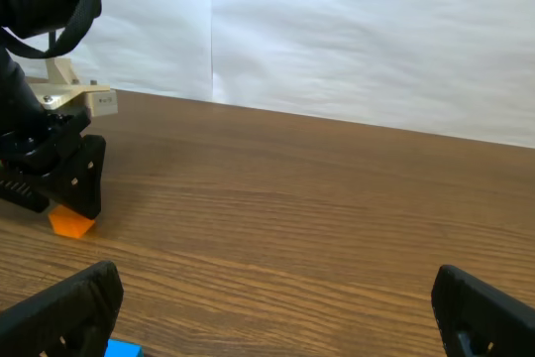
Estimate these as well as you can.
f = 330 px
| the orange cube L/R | left |
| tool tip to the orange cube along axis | 18.4 centimetres |
